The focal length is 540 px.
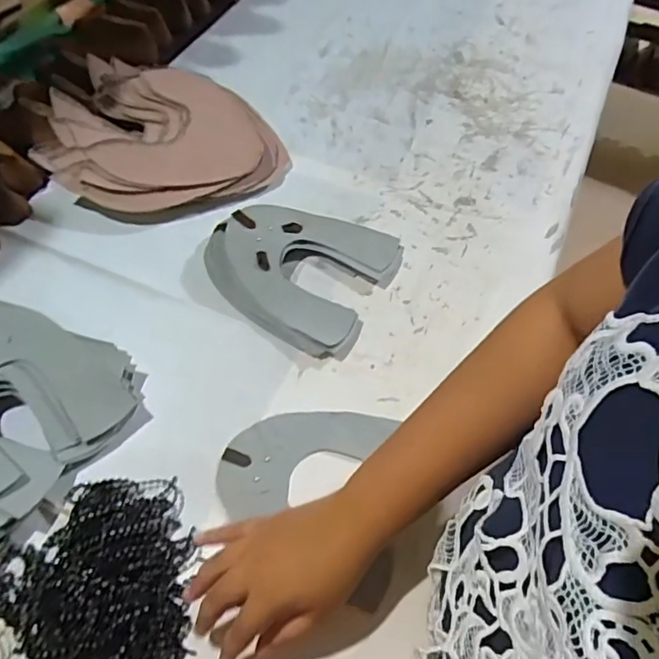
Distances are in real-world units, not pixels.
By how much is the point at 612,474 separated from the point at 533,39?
2.790ft

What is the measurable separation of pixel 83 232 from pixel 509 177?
50.1 cm

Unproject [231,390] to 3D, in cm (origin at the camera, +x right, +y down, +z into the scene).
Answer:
(-9.1, 5.8, 52.1)

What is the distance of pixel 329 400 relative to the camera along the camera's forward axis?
1.661 feet

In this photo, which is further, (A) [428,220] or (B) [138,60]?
(B) [138,60]

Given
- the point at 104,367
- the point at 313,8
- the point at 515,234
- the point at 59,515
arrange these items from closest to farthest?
1. the point at 59,515
2. the point at 104,367
3. the point at 515,234
4. the point at 313,8

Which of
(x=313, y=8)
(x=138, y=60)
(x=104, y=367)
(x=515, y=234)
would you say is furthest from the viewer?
(x=313, y=8)

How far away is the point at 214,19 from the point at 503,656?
92.1 centimetres

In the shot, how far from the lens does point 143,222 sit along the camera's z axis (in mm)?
627

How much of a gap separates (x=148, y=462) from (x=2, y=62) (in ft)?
3.007

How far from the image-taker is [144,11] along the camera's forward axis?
760 mm

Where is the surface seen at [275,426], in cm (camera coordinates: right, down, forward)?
(-4.8, 8.8, 49.6)

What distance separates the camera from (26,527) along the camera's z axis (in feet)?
1.492

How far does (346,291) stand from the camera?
57.2 centimetres

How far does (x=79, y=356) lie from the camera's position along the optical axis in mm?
506

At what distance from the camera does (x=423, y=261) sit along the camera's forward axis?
59.7 cm

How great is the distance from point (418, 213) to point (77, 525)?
1.521ft

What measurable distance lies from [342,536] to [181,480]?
0.586 feet

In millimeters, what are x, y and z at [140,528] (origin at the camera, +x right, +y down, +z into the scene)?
(-147, 157, 437)

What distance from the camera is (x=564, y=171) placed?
26.21 inches

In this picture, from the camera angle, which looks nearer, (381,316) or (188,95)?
(381,316)

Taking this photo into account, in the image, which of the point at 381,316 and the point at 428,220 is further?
the point at 428,220

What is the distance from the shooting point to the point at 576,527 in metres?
0.185
